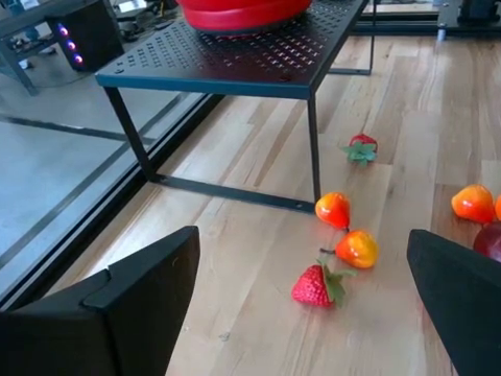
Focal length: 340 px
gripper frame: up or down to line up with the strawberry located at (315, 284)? down
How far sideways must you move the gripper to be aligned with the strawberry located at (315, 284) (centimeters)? right: 1.9
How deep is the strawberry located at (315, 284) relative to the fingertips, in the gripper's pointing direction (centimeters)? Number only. 11.9
